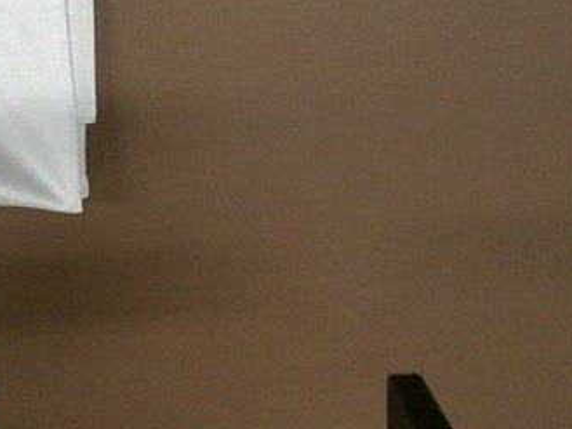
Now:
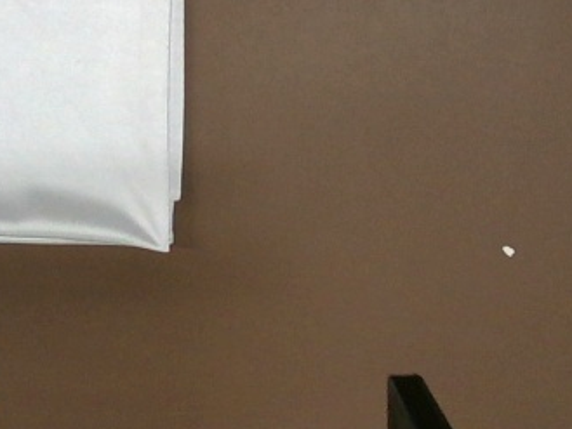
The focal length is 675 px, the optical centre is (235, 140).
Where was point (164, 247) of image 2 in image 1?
[73, 205]
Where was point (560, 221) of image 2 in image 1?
out of view
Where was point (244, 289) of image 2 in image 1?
[210, 263]
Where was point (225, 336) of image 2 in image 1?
[182, 339]
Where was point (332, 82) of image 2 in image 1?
out of view
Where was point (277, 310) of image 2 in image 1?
[264, 291]
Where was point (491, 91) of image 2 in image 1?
out of view
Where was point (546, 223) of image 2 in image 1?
out of view
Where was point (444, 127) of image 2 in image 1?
out of view
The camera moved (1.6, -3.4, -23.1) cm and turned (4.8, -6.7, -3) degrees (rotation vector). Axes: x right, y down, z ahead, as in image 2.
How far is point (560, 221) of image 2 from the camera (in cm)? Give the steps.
Same point in image 1: out of view, so can't triangulate
Depth ≈ 56.3 cm
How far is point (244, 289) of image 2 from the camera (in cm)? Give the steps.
Same point in image 1: (210, 263)
Lens distortion: small
Corrected for the turn = (210, 263) rotated by (-4.8, 6.7, 3) degrees = (281, 323)
Parallax in x = 281 - 244 = 37 px
Pixels from centre = 281 - 235 = 46 px
Depth = (focal length · move right - pixels from centre · move ahead) / parallax = (675 · 1.6 - 46 · (-23.1)) / 37 = (1080 - (-1062.6)) / 37 = 2142.6 / 37 = 57.9 cm
